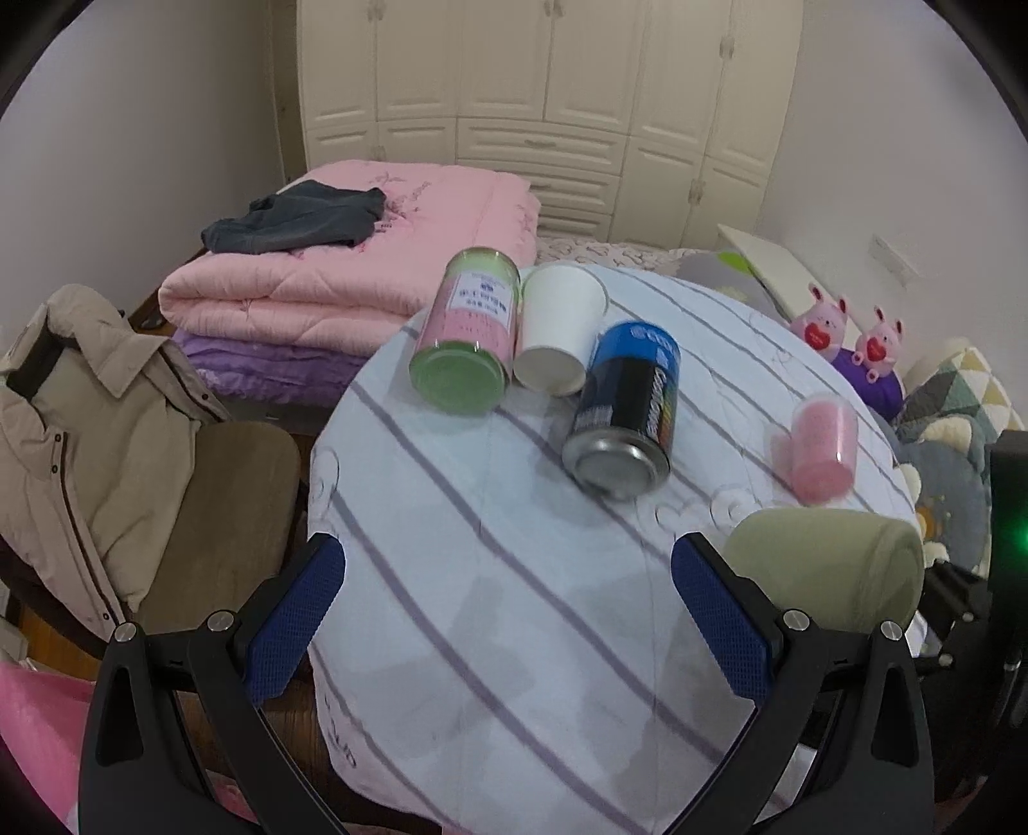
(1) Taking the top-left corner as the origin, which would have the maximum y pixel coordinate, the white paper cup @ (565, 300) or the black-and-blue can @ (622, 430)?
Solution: The black-and-blue can.
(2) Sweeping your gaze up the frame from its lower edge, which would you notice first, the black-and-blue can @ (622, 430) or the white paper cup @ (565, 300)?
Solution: The black-and-blue can.
